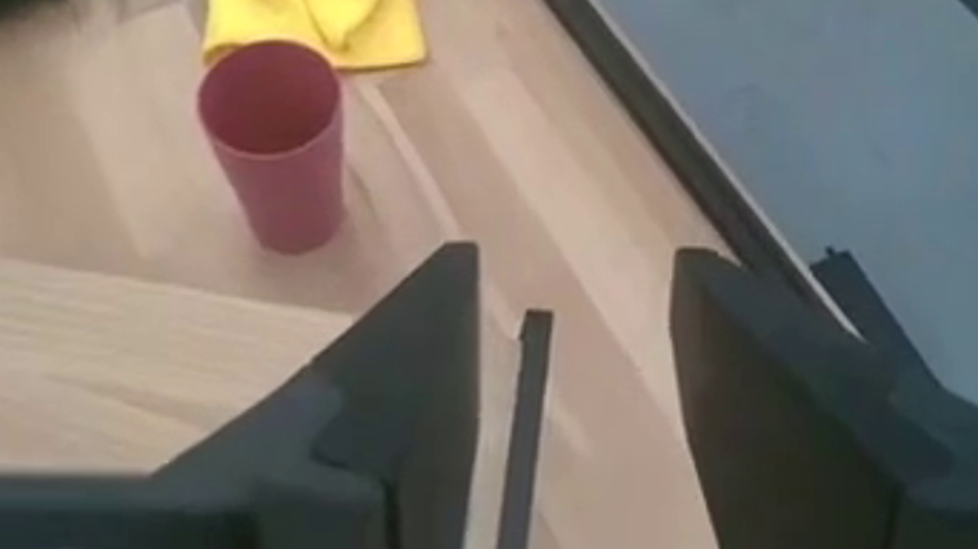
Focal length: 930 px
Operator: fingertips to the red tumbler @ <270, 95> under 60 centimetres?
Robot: Yes
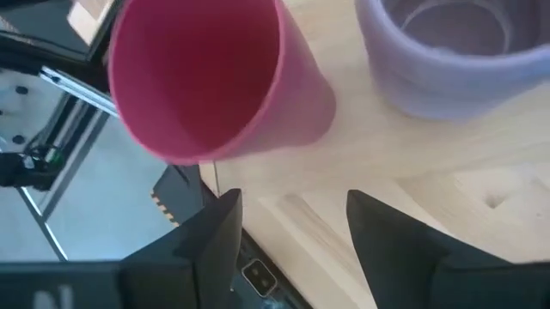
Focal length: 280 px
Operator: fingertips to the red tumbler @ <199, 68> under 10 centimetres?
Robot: Yes
